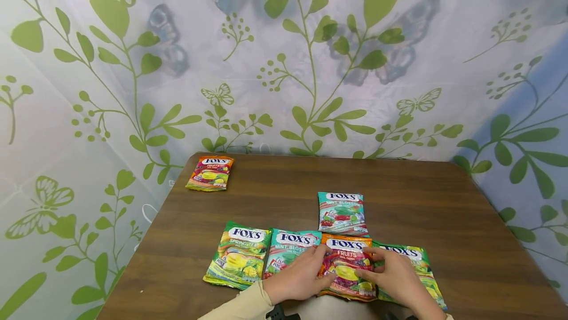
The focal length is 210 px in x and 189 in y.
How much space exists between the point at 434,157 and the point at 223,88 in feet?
2.62

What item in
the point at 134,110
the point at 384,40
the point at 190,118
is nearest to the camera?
the point at 384,40

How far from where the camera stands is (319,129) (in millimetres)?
714

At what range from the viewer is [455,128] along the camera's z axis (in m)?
0.66

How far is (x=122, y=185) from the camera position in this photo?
1.801ft

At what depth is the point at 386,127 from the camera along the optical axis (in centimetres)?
66.5

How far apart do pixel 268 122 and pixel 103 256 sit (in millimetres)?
621

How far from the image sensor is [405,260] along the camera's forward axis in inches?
15.87

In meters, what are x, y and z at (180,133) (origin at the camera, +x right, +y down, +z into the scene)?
(-0.360, -0.109, 0.749)

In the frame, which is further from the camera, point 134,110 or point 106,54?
point 134,110

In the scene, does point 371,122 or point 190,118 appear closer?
point 371,122

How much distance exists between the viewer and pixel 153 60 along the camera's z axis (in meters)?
0.56

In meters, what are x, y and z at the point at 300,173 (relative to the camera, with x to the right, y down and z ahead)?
(0.070, 0.049, 0.738)

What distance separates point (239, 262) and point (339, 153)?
1.718 ft

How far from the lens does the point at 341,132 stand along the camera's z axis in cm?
70.2

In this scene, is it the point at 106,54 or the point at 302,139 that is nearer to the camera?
the point at 106,54

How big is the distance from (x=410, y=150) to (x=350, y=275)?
540 mm

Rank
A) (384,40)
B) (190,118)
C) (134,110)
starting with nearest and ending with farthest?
(384,40) → (134,110) → (190,118)

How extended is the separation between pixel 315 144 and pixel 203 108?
0.43m

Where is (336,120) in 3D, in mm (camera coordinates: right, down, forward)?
(184, -145, 682)

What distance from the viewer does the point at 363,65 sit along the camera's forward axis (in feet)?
1.74

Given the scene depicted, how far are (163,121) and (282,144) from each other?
422 millimetres

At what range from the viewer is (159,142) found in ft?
2.33
